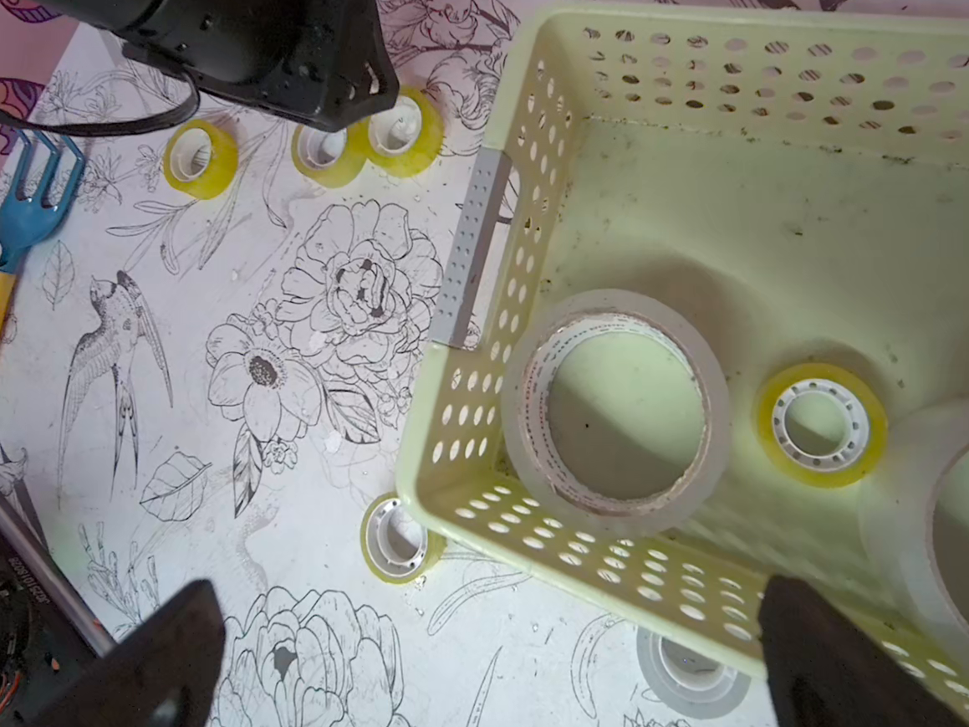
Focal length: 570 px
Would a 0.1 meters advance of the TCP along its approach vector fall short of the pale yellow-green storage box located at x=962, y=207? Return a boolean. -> True
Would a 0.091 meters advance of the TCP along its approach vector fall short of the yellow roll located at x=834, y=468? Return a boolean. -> True
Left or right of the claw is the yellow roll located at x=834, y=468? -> Right
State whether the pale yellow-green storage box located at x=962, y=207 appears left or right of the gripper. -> Right
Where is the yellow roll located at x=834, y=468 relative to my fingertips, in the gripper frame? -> Right: 0.141 meters, down: 0.077 meters and forward: 0.119 meters
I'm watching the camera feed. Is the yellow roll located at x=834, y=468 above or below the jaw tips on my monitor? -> Above
